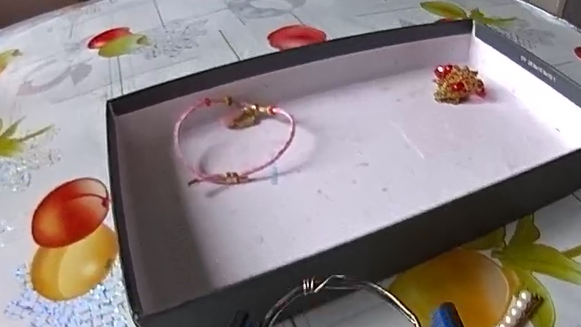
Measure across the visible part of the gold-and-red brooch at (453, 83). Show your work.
True size ≈ 3.8 cm
Edge pixels: (434, 83), (484, 83)
Size in the image = 484 - 434 = 50 px
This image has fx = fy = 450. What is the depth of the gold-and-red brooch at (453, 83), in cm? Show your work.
Distance from the camera = focal length × true size / size in the image = 450 × 3.8 / 50 = 34.2 cm
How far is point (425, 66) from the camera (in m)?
0.353
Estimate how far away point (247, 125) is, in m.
0.293
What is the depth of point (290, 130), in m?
0.289
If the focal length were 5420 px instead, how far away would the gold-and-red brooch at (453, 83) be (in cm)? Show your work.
Distance from the camera = focal length × true size / size in the image = 5420 × 3.8 / 50 = 411.9 cm
